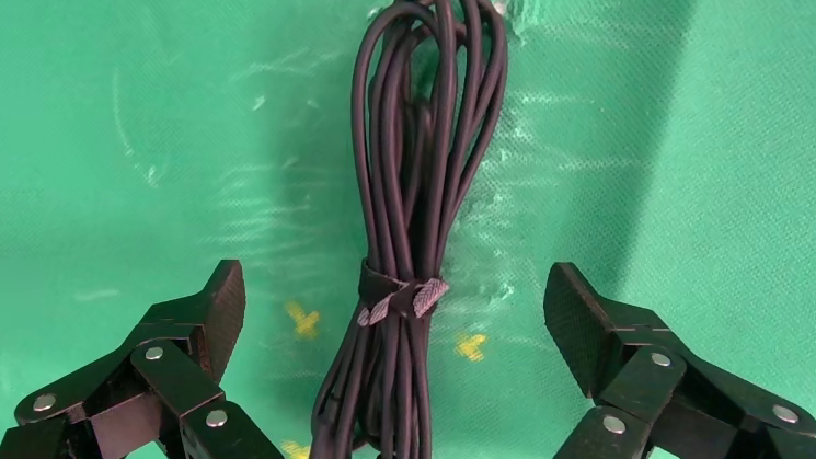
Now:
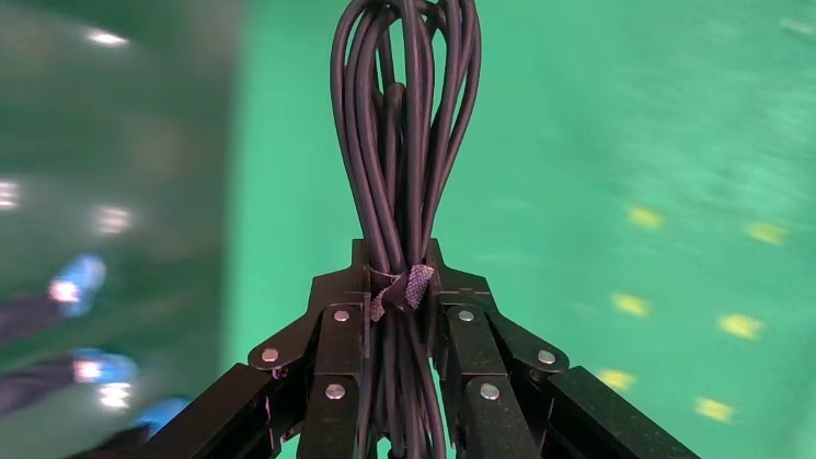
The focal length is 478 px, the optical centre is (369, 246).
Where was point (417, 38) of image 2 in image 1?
moved
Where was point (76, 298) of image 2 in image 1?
out of view
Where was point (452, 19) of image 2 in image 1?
moved
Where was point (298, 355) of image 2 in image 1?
on the gripper
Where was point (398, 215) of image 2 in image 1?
moved
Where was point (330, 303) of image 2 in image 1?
on the gripper
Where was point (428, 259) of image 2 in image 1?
on the gripper
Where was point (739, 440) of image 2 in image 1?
out of view
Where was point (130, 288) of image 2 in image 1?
out of view
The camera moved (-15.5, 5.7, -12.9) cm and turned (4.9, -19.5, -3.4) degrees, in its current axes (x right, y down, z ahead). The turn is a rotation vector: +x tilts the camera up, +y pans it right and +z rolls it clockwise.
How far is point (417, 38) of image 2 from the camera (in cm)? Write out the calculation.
Same point in image 1: it moved, so can't triangulate
Estimated depth ≈ 13.1 cm
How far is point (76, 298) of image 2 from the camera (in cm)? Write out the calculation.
Same point in image 1: out of view, so can't triangulate
Estimated depth ≈ 149.4 cm
